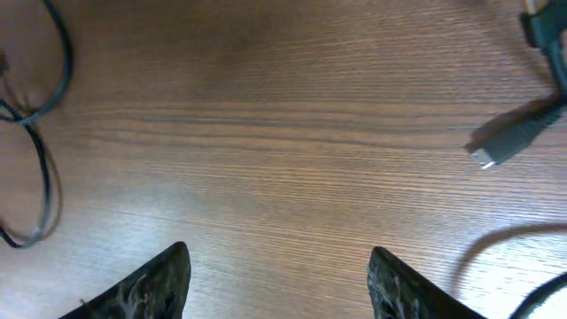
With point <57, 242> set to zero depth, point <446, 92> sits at -15.4cm.
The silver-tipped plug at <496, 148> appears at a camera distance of 16.7cm.
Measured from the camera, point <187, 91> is 23.9cm away.
